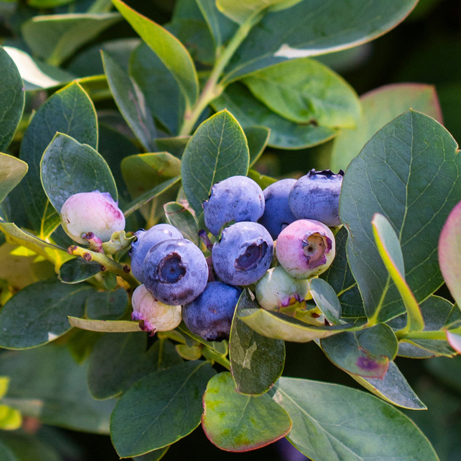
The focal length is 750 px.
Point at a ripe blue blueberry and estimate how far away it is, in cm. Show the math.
Pixel: (175, 271)
Edge pixels: (168, 239), (182, 303)
Size in the image = sqrt((182 - 168)^2 + (303 - 239)^2) = 66 px
Physical size: about 1.5 cm
Distance = focal length * physical size / size in the image = 750 * 1.5 / 66 = 17.0 cm
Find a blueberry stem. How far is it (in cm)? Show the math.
Pixel: (104, 263)
Edge pixels: (70, 245), (139, 282)
Size in the image = sqrt((139 - 70)^2 + (282 - 245)^2) = 78 px
Physical size: about 1.9 cm
Distance = focal length * physical size / size in the image = 750 * 1.9 / 78 = 18.3 cm
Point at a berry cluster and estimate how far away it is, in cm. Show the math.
Pixel: (234, 250)
Edge pixels: (75, 239), (340, 223)
Size in the image = sqrt((340 - 75)^2 + (239 - 223)^2) = 265 px
Physical size: about 6.2 cm
Distance = focal length * physical size / size in the image = 750 * 6.2 / 265 = 17.5 cm
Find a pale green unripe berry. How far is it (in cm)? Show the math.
Pixel: (91, 216)
Edge pixels: (60, 215), (124, 217)
Size in the image = sqrt((124 - 60)^2 + (217 - 215)^2) = 64 px
Physical size: about 1.6 cm
Distance = focal length * physical size / size in the image = 750 * 1.6 / 64 = 18.8 cm
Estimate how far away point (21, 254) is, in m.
0.21
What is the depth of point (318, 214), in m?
0.18
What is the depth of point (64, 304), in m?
0.21
